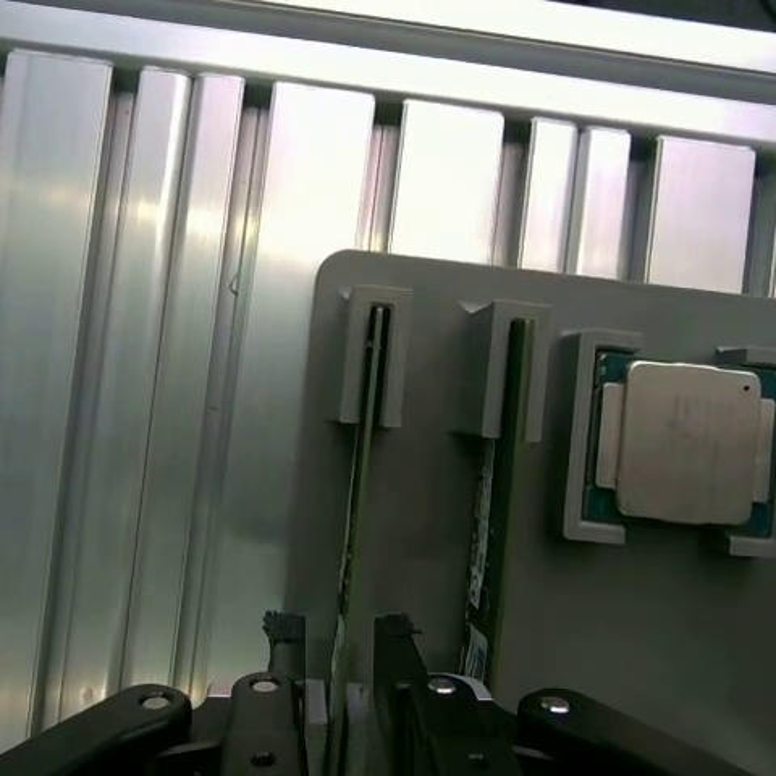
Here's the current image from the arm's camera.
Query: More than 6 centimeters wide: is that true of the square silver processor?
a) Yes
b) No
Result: b)
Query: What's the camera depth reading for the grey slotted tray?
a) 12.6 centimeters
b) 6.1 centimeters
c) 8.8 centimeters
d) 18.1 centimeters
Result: d)
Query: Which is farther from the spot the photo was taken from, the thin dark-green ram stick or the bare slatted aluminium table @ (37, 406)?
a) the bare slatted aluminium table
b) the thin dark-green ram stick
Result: a)
